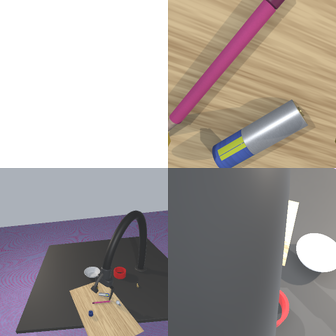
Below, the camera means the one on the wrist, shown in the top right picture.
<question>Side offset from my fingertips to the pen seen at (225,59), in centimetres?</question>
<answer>Probably 1.7 cm left.</answer>
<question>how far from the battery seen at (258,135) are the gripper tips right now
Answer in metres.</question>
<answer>Roughly 0.017 m.</answer>
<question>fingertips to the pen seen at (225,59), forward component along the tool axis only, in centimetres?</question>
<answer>Approximately 2.4 cm.</answer>
